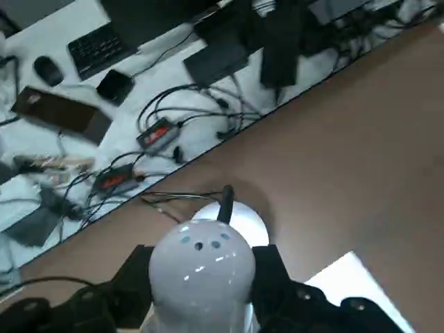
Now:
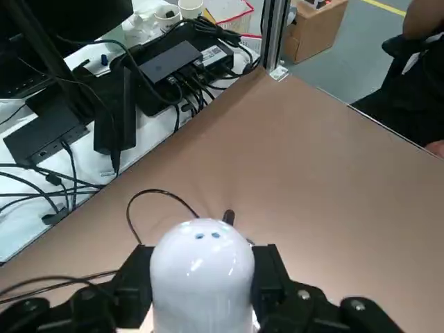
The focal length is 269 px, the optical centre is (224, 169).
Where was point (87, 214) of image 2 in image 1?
[251, 136]
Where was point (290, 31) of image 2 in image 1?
out of view
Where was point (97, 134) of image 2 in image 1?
[265, 68]
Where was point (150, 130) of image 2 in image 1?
[305, 71]
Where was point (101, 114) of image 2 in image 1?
[270, 50]
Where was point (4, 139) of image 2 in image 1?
[183, 61]
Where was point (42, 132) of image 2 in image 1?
[215, 59]
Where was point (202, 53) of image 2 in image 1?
out of view
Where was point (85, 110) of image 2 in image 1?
[249, 43]
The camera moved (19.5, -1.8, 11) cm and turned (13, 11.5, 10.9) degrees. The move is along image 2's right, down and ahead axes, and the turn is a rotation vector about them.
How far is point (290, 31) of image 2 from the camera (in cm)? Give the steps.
In image 1: out of view, so can't triangulate
Depth by eye ≈ 169.4 cm
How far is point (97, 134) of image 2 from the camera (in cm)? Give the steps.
In image 1: (265, 68)
Lens distortion: small
Corrected for the turn = (265, 68) rotated by (-13, -11.5, -10.9) degrees = (197, 133)
Disparity in x = 197 − 97 = 100 px
Pixels from centre = 197 − 224 = -27 px
Depth = (focal length × move right − pixels from centre × move ahead) ÷ disparity = (269 × 19.5 − (-27) × 11) ÷ 100 = (5245.5 − (-297)) ÷ 100 = 5542.5 ÷ 100 = 55.4 cm
